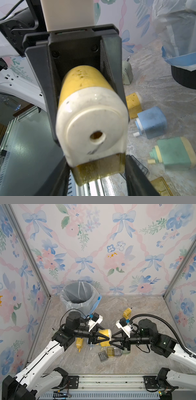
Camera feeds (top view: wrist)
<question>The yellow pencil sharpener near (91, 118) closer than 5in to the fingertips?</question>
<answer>yes</answer>
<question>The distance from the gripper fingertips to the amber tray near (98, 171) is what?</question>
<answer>approximately 7mm</answer>
